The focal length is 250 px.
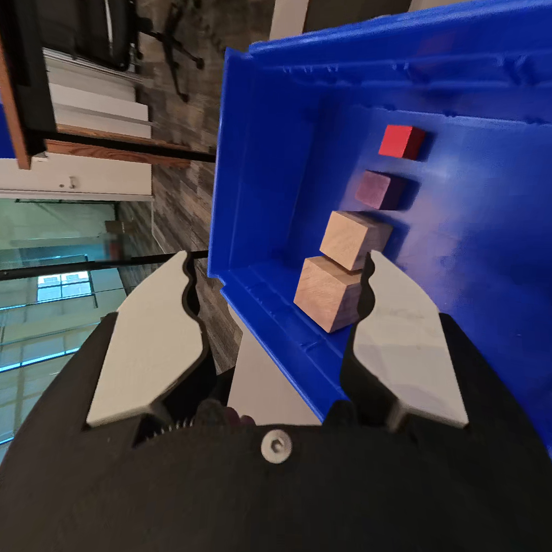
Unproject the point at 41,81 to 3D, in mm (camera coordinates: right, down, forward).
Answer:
(-861, -720, 928)

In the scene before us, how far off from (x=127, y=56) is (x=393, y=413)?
2.597 meters

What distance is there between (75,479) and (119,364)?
0.026 m

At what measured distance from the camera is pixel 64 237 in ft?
14.604

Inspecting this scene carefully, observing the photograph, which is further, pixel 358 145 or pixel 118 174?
pixel 118 174

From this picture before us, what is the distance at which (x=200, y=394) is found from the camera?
73mm

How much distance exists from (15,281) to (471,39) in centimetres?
684.4

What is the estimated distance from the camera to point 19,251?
4.348 m

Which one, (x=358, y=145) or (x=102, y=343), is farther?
(x=358, y=145)

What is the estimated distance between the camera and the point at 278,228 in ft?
1.019

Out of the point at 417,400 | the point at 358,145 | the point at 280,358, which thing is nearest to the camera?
the point at 417,400

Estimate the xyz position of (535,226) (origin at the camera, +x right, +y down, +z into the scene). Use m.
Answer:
(0.154, -0.029, 0.147)

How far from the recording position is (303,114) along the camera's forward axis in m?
0.250

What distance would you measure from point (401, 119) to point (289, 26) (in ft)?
0.626

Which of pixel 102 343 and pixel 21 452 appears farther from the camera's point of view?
pixel 102 343

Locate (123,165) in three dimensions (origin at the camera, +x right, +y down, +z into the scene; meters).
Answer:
(-1.958, -1.428, 3.252)

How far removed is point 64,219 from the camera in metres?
4.318

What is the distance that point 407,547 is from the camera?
0.039m

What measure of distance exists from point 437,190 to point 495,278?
0.237 ft

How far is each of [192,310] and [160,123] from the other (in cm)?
356.9

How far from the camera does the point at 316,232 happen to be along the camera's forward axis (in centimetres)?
28.6

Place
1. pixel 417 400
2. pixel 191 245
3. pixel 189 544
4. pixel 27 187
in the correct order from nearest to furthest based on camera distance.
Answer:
pixel 189 544 < pixel 417 400 < pixel 191 245 < pixel 27 187

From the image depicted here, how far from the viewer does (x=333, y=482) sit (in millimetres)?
45
